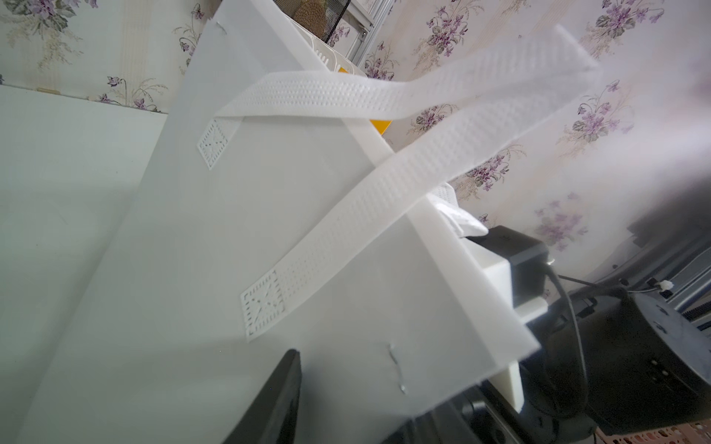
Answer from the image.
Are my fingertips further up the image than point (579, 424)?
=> Yes.
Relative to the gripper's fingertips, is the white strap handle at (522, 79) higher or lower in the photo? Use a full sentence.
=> In the photo, the white strap handle at (522, 79) appears higher than the gripper's fingertips.
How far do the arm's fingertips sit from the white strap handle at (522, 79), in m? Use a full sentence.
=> Distance from the claw tips to the white strap handle at (522, 79) is estimated at 0.10 m.
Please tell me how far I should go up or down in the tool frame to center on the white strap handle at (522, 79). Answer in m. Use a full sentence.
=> The gripper's vertical error to the white strap handle at (522, 79), expressed in its own frame, is 0.09 m up.
